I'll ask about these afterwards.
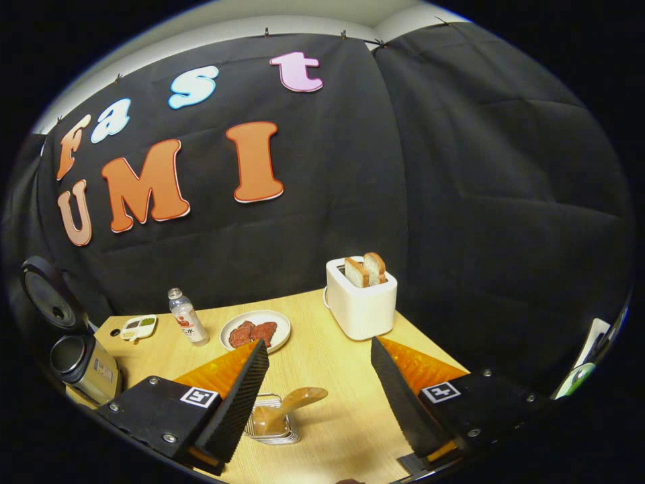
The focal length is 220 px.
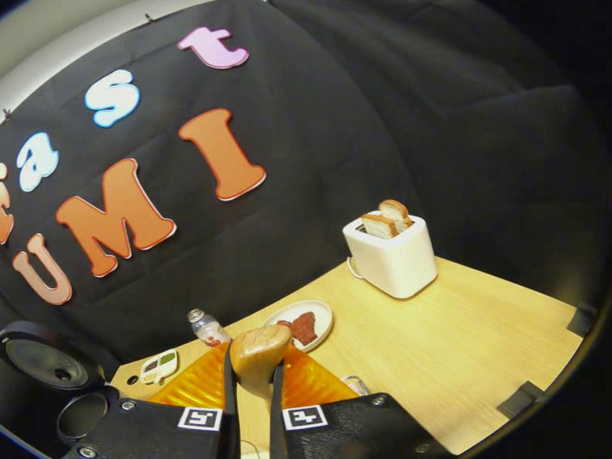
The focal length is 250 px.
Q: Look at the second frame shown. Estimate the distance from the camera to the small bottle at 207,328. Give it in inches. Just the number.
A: 18.4
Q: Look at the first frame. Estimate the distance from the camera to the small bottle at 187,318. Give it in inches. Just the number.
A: 16.8
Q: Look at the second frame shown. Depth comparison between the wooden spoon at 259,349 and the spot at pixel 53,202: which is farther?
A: spot at pixel 53,202
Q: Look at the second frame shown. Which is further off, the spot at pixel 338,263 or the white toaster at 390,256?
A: spot at pixel 338,263
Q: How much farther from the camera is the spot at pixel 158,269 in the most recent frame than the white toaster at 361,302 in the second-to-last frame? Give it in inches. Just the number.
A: 9.3
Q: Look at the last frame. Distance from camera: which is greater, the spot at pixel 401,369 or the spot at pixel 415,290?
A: spot at pixel 415,290
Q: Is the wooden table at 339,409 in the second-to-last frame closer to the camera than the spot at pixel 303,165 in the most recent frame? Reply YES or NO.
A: YES
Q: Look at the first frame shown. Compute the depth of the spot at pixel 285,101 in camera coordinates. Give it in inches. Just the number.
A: 22.3
